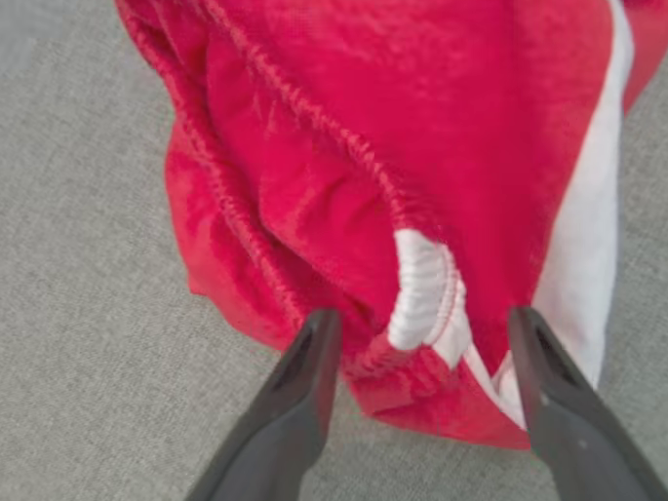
So how far is the red shorts at column 416, row 90 from the spot at column 527, row 207, in centimetres? No need to be exact. Say it as you would aloud.
=> Four centimetres.
How far into the scene is the spot at column 527, row 207, counting from the camera, in centimetres? No need to be exact. Say it as you would aloud.
=> Eleven centimetres.
How far is the red shorts at column 416, row 90 from where the picture was taken, in centimetres? No need to be exact. Say it as you would aloud.
=> Eleven centimetres.
does the spot at column 54, row 260 exceed 11 centimetres in distance from the camera
=> Yes.
The spot at column 659, row 303 or the spot at column 44, row 405: which one is farther away from the camera?
=> The spot at column 44, row 405.
Measure the spot at column 109, row 398 to the spot at column 578, row 294, straight line. Give it in centimetres. No need to be exact. Say it as you would aloud.
=> Fifteen centimetres.
Compare the spot at column 109, row 398 with the spot at column 573, row 266: which one is closer to the camera?
=> The spot at column 573, row 266.
